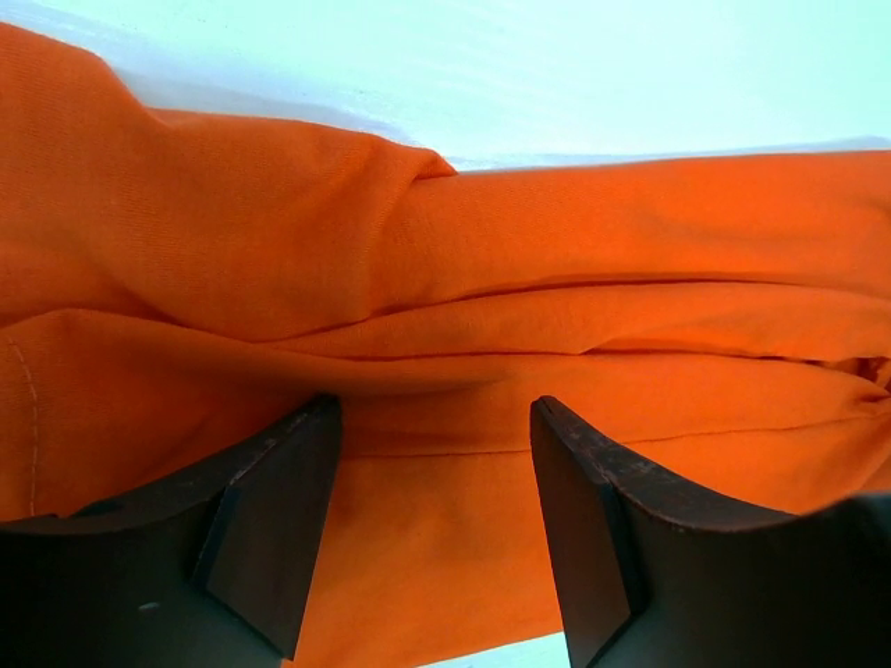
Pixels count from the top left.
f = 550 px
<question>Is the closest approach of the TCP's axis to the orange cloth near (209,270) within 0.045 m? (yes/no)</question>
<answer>no</answer>
